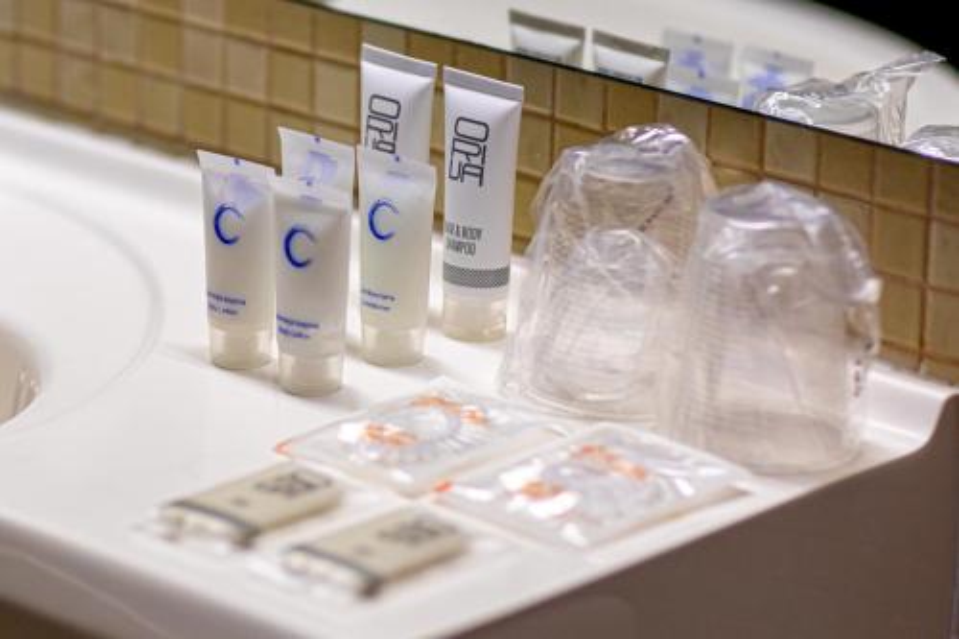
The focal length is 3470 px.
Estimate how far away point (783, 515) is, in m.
1.394
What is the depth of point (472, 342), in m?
1.539
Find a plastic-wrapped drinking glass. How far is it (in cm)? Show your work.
Position in the image: (605, 271)
Endpoints: (566, 409), (651, 125)
Span in pixels = sqrt((651 - 566)^2 + (409 - 125)^2) = 296 px
True span ≈ 12.5 cm
Distance from the camera = focal length * true span / span in pixels = 3470 * 12.5 / 296 = 146.5 cm
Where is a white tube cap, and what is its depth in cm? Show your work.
Position in the image: (474, 319)
Endpoints: (444, 315), (505, 323)
Span in pixels = sqrt((505 - 444)^2 + (323 - 315)^2) = 62 px
True span ≈ 2.7 cm
Distance from the camera = focal length * true span / span in pixels = 3470 * 2.7 / 62 = 151.1 cm
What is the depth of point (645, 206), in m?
1.466
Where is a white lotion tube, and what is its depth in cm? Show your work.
Position in the image: (478, 202)
Endpoints: (474, 340), (480, 75)
Span in pixels = sqrt((480 - 474)^2 + (340 - 75)^2) = 265 px
True span ≈ 11.5 cm
Distance from the camera = focal length * true span / span in pixels = 3470 * 11.5 / 265 = 150.6 cm
